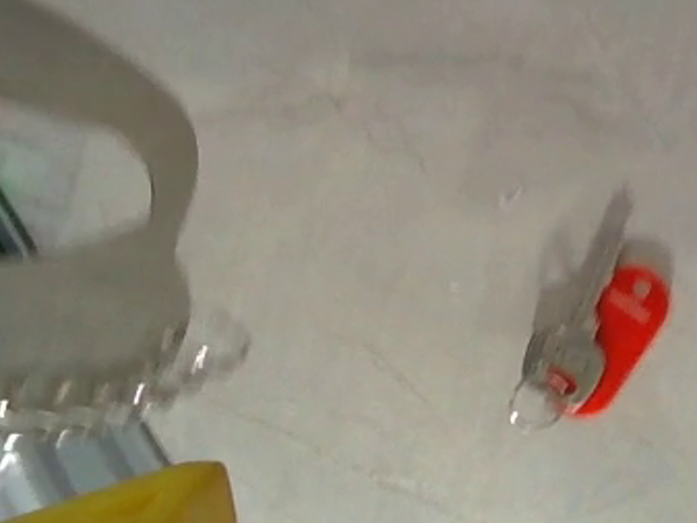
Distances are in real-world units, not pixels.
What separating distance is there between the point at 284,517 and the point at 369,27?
0.185 m

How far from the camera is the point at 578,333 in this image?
0.779 feet

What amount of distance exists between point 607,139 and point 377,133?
9.1 centimetres

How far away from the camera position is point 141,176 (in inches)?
15.08

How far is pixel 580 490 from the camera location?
233 millimetres

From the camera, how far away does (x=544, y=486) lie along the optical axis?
0.786ft

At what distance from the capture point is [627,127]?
0.243m

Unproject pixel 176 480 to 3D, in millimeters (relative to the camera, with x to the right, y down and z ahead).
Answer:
(-18, 23, 89)

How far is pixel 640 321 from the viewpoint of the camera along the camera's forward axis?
0.748 ft

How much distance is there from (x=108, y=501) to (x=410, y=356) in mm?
195

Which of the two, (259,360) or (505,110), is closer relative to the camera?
(505,110)

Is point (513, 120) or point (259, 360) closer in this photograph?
point (513, 120)

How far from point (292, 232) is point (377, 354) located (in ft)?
0.210

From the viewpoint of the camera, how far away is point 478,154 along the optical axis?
0.902 feet

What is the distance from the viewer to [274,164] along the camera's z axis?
1.094 ft

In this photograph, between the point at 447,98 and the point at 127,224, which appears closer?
the point at 447,98

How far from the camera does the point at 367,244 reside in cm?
29.7

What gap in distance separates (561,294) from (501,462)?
54mm

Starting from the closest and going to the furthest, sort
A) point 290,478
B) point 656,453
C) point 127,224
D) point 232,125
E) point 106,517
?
point 106,517, point 656,453, point 290,478, point 232,125, point 127,224

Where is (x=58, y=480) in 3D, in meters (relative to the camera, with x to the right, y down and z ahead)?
(-0.123, 0.093, 0.374)

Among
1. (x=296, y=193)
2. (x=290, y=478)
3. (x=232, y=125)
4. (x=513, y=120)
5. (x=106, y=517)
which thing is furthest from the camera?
(x=232, y=125)

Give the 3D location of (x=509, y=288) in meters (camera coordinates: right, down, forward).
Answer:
(0.052, 0.009, 0.258)

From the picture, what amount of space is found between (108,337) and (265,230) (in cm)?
14.9
